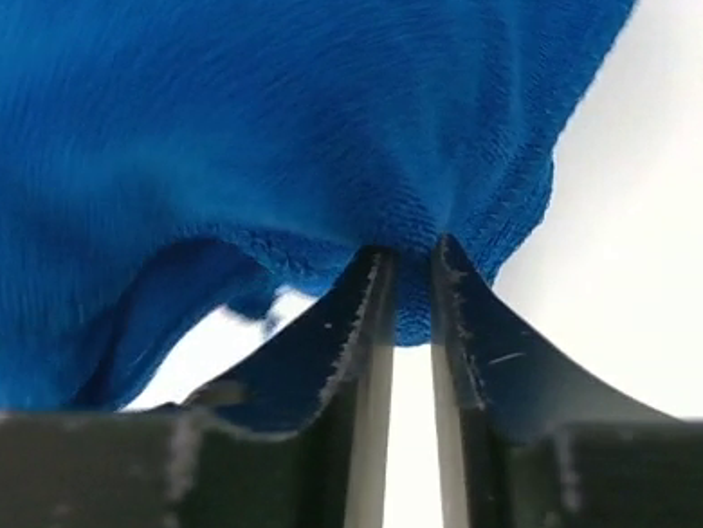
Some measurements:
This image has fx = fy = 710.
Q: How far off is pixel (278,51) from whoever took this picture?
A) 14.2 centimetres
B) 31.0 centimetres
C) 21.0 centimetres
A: A
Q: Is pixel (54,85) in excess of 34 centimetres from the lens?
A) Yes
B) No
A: B
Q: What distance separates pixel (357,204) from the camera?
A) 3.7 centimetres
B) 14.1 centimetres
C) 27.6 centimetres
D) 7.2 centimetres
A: B
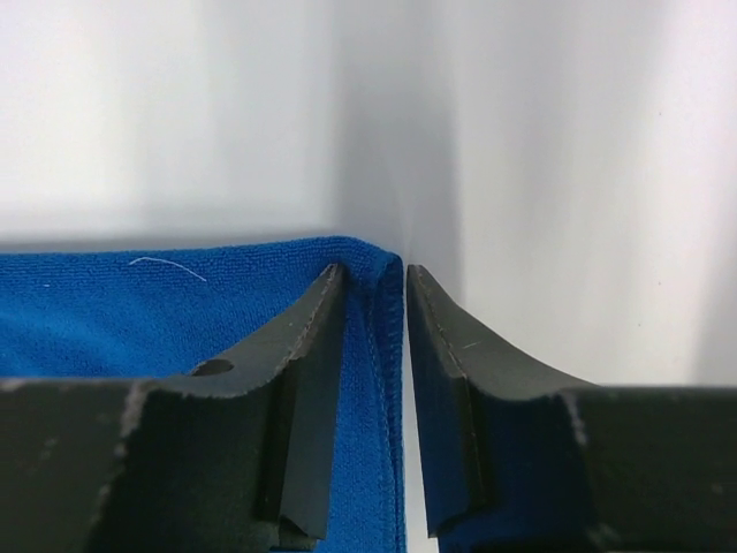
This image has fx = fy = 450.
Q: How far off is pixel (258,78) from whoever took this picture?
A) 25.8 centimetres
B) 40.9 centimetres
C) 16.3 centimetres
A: C
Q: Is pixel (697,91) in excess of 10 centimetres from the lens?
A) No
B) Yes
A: B
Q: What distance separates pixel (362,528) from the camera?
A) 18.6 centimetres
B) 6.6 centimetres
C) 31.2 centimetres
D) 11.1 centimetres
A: A
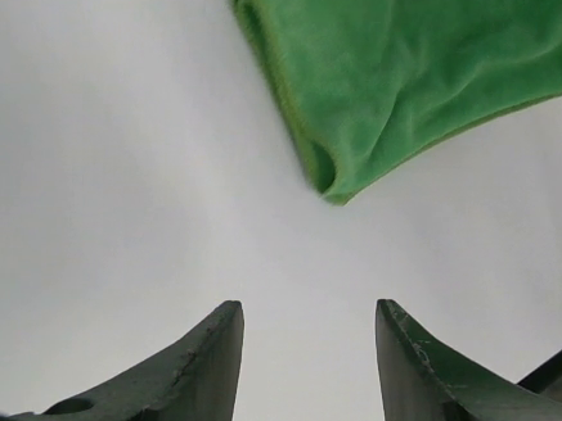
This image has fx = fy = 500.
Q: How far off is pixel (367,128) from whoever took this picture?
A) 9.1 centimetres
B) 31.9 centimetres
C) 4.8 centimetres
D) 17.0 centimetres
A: B
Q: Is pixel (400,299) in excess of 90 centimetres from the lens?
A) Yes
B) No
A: B
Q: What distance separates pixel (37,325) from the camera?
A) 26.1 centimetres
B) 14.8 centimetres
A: A
